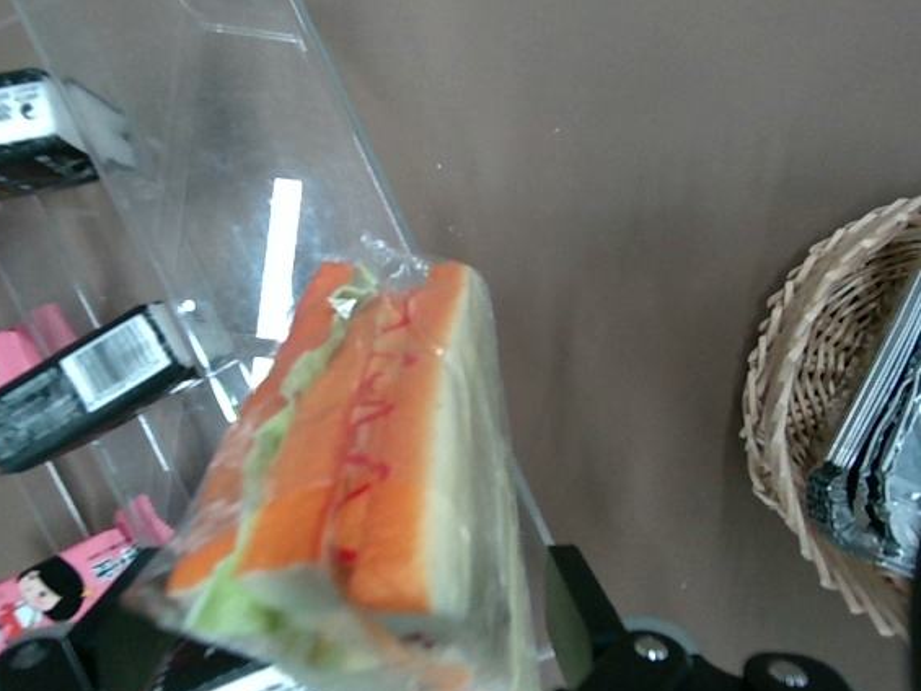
Straight-line distance, gripper fingertips to the sandwich at pixel (349, 481)? -> 62 mm.
